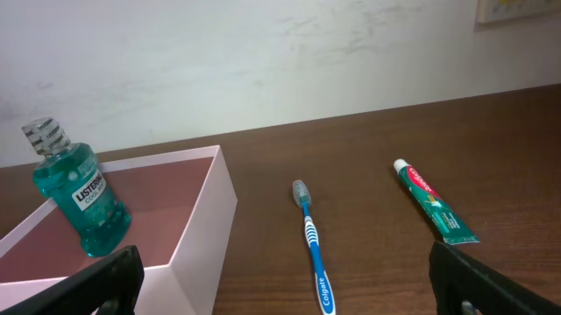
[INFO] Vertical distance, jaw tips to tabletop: 16.8 cm
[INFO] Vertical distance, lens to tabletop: 24.3 cm
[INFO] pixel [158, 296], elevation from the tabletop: 6.9 cm
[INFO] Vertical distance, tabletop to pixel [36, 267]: 5.1 cm
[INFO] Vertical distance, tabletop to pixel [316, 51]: 14.1 cm
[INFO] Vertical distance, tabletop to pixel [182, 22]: 23.5 cm
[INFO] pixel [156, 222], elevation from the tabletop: 0.0 cm
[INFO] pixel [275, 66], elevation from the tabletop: 12.6 cm
